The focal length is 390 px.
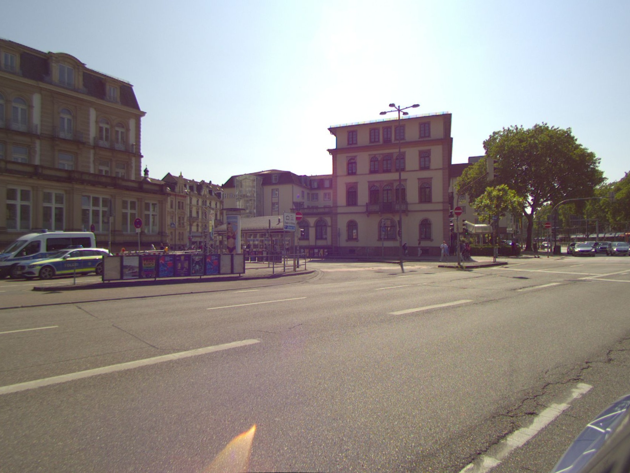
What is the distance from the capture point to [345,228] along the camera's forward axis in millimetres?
49433

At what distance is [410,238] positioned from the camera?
46994 millimetres

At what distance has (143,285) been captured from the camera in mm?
14493

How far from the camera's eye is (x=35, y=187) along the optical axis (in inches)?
1056

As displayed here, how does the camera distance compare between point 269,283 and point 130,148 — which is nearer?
point 269,283

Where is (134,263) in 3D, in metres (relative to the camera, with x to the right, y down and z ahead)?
(-7.04, 1.02, 14.77)

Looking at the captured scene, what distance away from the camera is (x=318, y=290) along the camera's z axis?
12.5 metres

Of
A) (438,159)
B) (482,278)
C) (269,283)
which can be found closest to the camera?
(269,283)

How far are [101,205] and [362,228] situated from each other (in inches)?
1158

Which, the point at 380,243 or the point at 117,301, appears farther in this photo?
the point at 380,243

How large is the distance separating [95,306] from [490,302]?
30.9 feet

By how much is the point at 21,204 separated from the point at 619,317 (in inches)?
1279

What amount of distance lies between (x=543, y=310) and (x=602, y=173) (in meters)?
64.9

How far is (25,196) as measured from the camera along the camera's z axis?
104ft

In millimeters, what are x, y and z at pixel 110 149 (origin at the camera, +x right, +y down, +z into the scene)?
(-20497, -8377, 37711)

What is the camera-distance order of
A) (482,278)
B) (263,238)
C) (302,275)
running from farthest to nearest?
(263,238)
(302,275)
(482,278)

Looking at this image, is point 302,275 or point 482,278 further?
point 302,275

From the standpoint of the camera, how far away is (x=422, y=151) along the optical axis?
46.7 meters

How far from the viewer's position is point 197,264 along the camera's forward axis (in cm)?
1655

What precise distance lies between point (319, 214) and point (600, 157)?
4052 centimetres

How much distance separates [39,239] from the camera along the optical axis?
2048 centimetres

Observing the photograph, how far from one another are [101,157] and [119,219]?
903 cm

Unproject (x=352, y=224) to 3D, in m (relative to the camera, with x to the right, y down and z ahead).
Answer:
(4.70, -1.45, 49.31)
